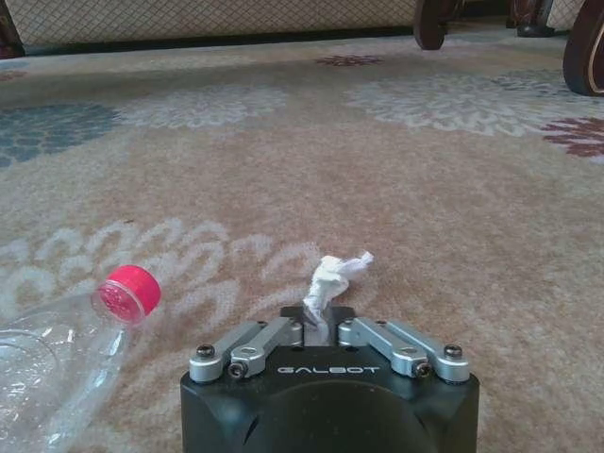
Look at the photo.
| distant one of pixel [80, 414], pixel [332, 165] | pixel [332, 165] |
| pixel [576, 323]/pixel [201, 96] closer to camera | pixel [576, 323] |
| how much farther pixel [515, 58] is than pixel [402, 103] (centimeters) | 36.6 |
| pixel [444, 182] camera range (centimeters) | 38.6 |
